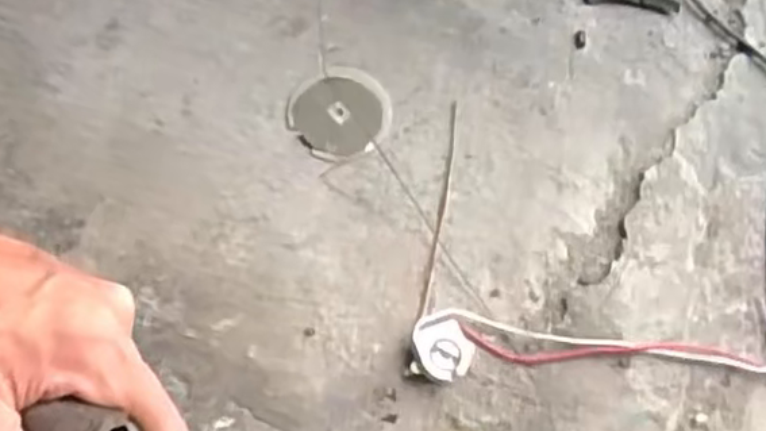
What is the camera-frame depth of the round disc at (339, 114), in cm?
47.7
